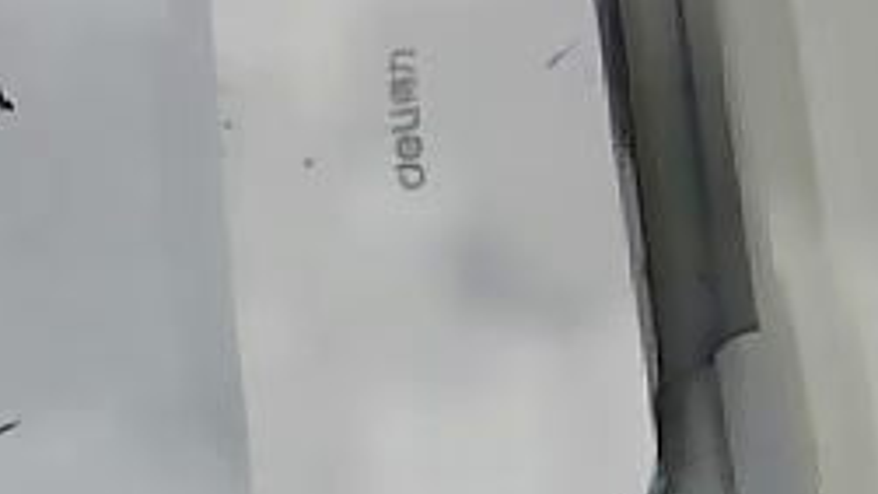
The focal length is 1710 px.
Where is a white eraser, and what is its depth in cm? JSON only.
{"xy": [445, 366], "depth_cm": 25.1}
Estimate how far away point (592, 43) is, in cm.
25.7
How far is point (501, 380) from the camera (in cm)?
24.9
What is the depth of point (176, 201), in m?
0.296
